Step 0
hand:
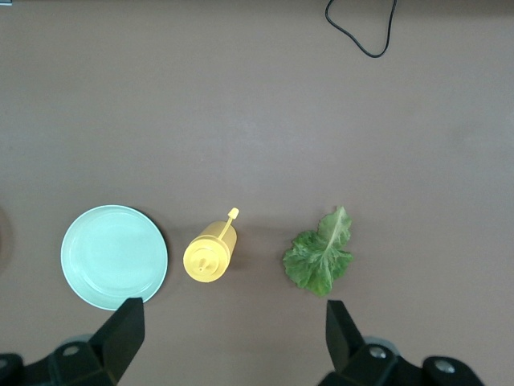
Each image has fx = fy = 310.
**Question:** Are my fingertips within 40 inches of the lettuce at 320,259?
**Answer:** Yes.

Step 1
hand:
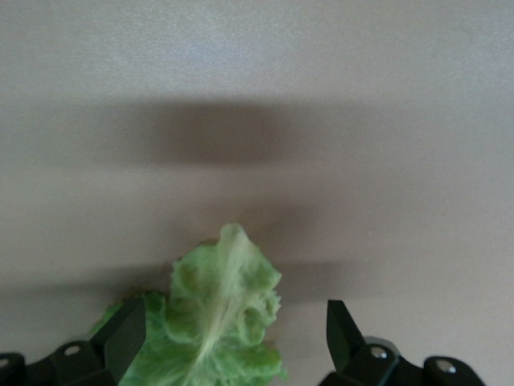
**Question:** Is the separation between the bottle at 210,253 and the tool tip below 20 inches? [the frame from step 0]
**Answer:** Yes.

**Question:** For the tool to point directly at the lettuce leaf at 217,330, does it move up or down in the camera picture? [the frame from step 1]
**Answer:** Down.

